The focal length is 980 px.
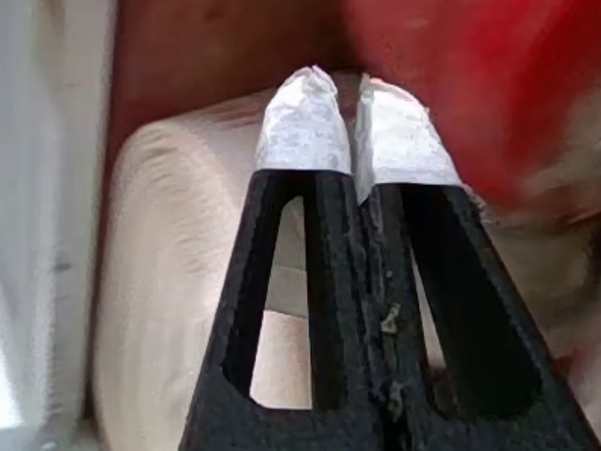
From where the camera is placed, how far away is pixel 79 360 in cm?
54.0

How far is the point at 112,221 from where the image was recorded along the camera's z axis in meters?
0.472

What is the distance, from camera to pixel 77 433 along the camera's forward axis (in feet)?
1.932

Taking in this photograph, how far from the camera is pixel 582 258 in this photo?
28.5 centimetres

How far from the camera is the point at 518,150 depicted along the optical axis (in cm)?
22.1

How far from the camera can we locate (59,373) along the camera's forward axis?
0.541 meters

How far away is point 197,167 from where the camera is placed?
1.260ft

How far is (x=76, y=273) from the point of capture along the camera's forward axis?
0.486 meters

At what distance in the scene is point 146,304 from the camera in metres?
0.468
